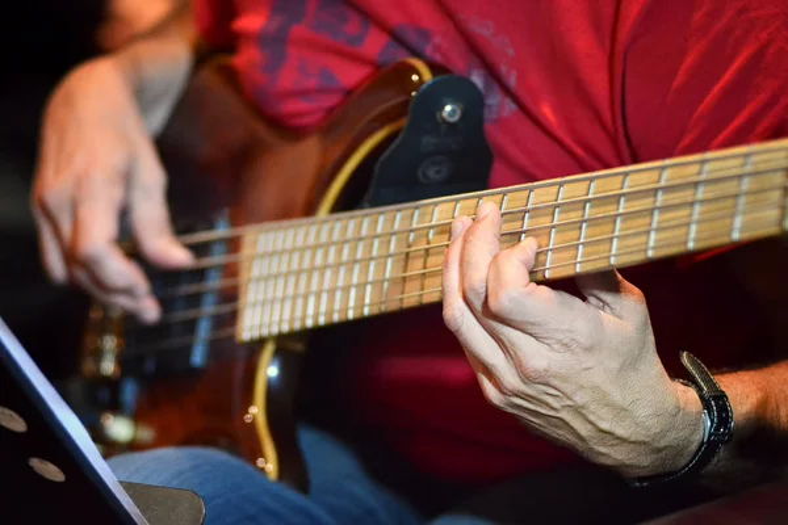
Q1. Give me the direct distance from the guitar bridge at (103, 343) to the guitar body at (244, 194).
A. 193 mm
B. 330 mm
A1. A.

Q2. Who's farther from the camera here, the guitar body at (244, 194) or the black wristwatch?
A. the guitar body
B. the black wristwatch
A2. A.

